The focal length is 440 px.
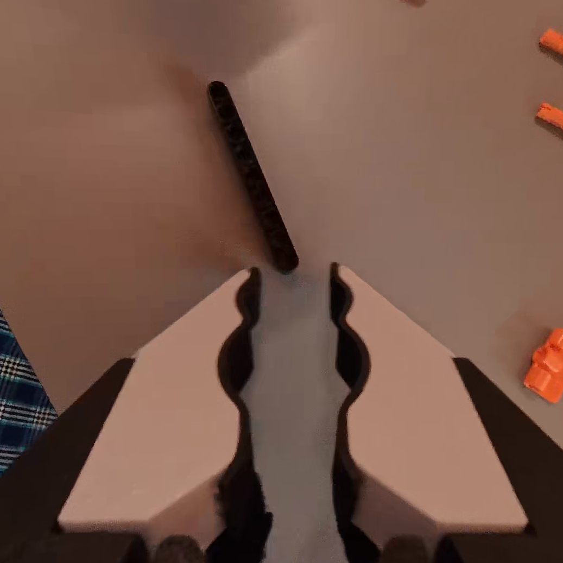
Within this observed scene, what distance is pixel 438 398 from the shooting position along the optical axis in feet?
0.268

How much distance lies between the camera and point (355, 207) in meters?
0.165

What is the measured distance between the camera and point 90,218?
6.19 inches

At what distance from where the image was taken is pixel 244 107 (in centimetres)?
16.7

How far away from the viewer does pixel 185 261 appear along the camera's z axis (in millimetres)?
158

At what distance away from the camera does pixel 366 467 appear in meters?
0.068

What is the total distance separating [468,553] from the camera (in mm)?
56

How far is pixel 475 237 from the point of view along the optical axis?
0.166 metres

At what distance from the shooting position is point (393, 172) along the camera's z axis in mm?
168
